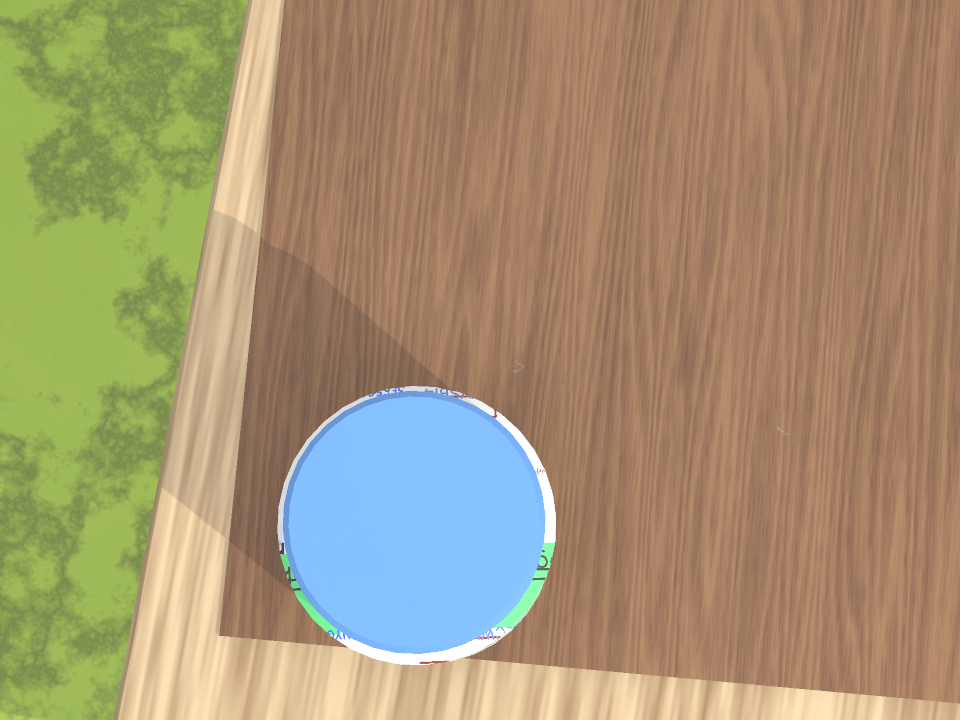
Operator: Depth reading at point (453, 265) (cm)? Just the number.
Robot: 83.6
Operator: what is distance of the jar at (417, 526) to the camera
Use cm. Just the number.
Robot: 72.9
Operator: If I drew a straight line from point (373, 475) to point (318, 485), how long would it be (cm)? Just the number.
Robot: 1.7
